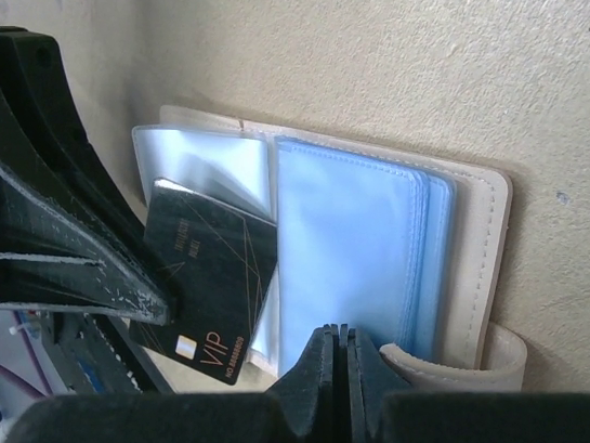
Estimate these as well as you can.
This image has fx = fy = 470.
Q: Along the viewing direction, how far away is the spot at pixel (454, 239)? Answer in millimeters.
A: The depth is 119mm.
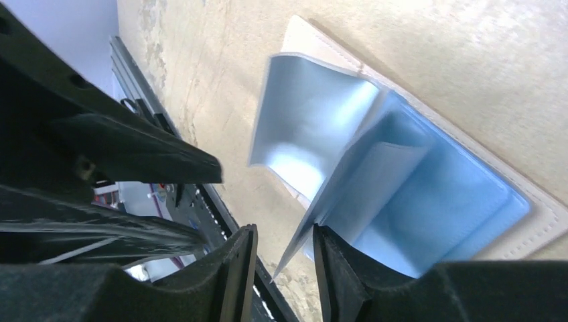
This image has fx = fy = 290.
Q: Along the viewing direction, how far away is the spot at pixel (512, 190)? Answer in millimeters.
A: The depth is 103mm.
